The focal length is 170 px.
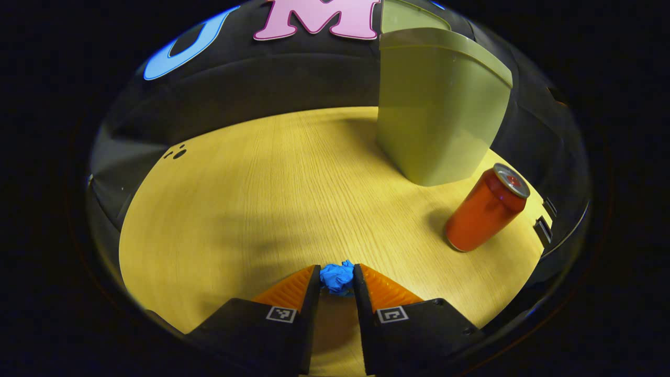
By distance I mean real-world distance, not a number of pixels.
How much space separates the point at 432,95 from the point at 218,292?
35.8 centimetres

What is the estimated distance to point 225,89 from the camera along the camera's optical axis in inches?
12.20

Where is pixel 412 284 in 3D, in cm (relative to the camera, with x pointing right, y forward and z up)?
(7.9, 13.5, -10.7)

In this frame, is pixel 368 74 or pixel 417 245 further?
pixel 368 74

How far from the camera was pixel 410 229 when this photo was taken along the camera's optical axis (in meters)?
0.186

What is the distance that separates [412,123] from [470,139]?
91mm

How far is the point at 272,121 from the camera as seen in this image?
1.446 feet

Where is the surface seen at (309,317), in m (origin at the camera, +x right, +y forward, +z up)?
(-0.014, 0.064, -0.075)

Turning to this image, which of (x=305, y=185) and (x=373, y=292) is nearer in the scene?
(x=373, y=292)

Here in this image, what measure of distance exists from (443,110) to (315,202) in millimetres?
211

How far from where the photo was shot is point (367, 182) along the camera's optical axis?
24.6 cm

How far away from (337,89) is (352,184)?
403 millimetres

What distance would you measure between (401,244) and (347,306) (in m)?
0.096

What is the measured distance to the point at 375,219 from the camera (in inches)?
7.80

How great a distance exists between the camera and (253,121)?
0.450 metres

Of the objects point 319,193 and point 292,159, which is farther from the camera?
point 292,159

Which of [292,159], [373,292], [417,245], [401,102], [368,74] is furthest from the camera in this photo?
[368,74]

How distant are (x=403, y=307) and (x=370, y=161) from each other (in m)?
0.263

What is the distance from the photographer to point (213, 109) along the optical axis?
347mm

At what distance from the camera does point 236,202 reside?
21.2 centimetres

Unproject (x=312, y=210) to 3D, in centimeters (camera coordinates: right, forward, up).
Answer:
(-2.9, 20.7, -2.5)

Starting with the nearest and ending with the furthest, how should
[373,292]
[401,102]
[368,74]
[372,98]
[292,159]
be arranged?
[373,292] → [401,102] → [292,159] → [368,74] → [372,98]

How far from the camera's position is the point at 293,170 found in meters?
0.265
